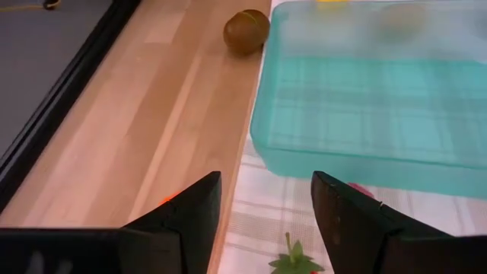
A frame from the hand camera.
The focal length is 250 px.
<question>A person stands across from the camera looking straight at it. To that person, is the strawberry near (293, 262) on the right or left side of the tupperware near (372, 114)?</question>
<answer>right</answer>
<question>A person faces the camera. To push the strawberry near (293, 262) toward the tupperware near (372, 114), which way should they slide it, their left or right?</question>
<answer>left</answer>
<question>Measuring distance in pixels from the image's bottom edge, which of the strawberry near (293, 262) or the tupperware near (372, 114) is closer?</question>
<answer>the strawberry</answer>
